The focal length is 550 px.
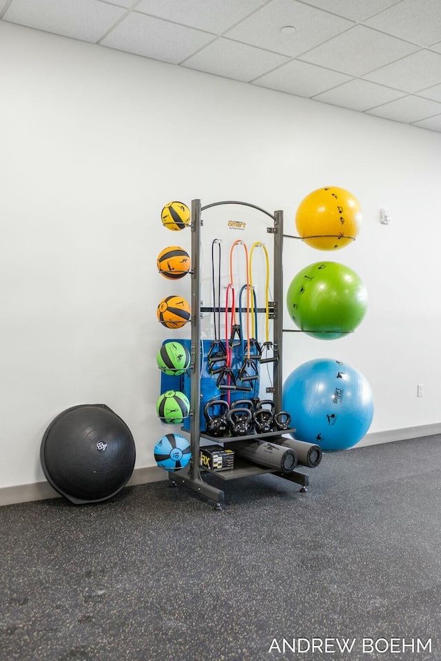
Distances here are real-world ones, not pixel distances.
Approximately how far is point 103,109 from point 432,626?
3455 millimetres

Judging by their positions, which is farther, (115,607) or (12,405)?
(12,405)

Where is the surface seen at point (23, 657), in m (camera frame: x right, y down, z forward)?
(-0.68, 1.13, 1.89)

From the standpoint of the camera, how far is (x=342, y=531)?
3020mm

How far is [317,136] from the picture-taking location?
4.73 m

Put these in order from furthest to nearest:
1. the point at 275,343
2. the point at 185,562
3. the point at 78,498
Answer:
the point at 275,343 > the point at 78,498 > the point at 185,562

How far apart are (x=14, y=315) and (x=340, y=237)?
2.16 meters

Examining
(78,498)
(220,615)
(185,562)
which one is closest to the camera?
(220,615)

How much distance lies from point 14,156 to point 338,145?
279cm

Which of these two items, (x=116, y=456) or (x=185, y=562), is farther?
(x=116, y=456)

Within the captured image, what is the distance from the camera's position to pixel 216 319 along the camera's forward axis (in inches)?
165

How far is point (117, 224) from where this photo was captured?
12.4 ft

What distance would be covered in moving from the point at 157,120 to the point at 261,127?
3.06 feet

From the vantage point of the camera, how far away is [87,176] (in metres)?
3.65

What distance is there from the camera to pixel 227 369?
3.72 m

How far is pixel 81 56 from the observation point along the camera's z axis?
3605mm

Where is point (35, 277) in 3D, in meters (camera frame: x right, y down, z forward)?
(-1.17, -0.34, 3.49)

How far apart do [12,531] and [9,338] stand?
114cm

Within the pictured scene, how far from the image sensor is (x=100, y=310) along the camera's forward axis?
372 cm

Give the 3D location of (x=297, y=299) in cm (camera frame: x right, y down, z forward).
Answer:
(54, -22, 385)

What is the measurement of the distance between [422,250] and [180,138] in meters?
2.81

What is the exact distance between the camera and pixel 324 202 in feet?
11.9
